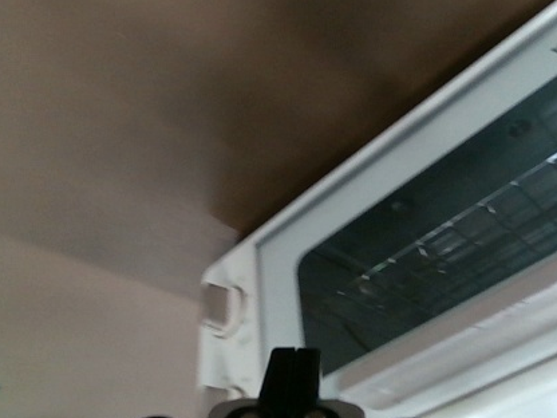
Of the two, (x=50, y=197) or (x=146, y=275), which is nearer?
(x=50, y=197)

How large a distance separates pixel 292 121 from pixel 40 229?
21.1 centimetres

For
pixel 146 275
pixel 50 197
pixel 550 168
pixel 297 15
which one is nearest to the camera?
pixel 550 168

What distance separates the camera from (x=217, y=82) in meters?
0.321

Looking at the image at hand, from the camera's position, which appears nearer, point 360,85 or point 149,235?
point 360,85

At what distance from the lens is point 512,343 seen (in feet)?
0.642

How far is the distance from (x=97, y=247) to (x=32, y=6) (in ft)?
0.679

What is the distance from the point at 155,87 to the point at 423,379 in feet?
0.741

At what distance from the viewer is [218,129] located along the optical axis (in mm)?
349

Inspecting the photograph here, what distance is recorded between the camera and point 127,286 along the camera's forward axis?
0.476m

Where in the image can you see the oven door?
[490,232]

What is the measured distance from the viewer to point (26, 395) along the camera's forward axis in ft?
2.048

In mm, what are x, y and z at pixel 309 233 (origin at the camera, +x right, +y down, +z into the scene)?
(22, 16, 348)

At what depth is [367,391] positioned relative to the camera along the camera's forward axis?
224 millimetres

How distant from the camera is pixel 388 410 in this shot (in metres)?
0.232

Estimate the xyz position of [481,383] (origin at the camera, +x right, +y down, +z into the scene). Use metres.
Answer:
(0.084, 0.072, 0.207)

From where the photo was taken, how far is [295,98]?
334mm

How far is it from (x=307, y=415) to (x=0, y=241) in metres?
0.376
